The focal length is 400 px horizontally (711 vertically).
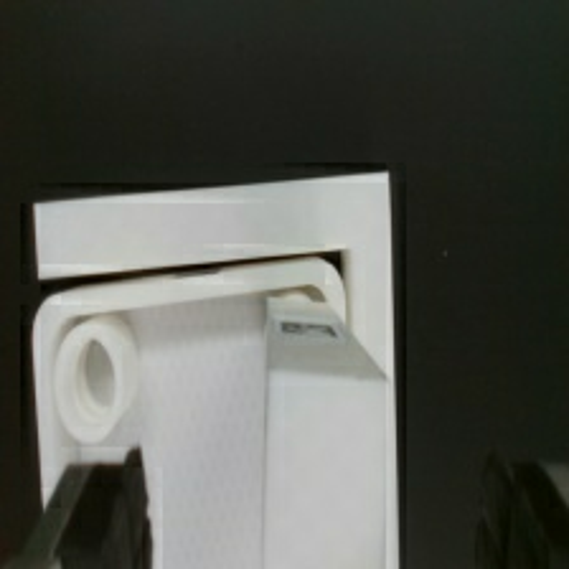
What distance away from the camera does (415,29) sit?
0.725 feet

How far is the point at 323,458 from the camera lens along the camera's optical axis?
0.329ft

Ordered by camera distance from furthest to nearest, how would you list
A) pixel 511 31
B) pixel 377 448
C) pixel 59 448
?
1. pixel 511 31
2. pixel 59 448
3. pixel 377 448

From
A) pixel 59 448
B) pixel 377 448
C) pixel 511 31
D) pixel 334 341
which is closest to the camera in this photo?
pixel 377 448

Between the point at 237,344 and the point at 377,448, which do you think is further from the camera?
the point at 237,344

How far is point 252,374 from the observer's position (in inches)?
8.77

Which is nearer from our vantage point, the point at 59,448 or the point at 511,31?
the point at 59,448

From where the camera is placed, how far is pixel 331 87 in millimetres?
220

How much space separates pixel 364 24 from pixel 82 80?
152 mm

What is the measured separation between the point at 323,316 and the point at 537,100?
14.9 cm

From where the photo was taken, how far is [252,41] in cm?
21.7

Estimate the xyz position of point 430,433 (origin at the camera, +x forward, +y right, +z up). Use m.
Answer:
(0.231, 0.081, -0.049)

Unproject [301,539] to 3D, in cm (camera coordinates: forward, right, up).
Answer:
(10.1, 0.3, -3.7)

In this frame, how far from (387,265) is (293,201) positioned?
51mm

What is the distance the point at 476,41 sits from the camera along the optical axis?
223 mm

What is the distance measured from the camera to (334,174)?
22.2 cm

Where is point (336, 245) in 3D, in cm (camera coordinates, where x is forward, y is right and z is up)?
(20.0, 2.4, 1.0)

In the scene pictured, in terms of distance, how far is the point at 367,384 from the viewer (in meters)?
0.10

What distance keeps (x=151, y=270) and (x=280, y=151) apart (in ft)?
0.25

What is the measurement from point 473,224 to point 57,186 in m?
0.23

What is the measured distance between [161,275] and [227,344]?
1.64 inches

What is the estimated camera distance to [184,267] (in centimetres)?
20.5
